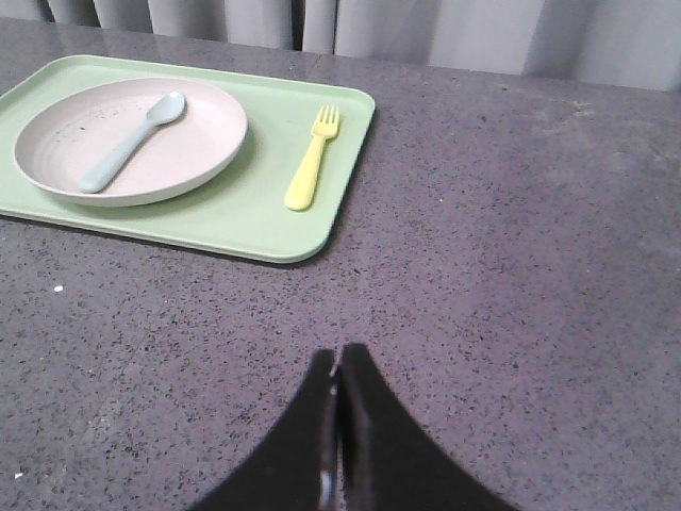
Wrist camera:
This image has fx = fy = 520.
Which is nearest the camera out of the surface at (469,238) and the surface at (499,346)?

surface at (499,346)

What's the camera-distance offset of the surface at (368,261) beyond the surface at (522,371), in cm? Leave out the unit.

6.8

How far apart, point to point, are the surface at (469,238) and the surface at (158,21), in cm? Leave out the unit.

52.8

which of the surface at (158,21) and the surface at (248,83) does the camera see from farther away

surface at (158,21)

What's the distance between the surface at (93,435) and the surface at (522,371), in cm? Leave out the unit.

25.3

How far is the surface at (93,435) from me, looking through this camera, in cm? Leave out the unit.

29.1

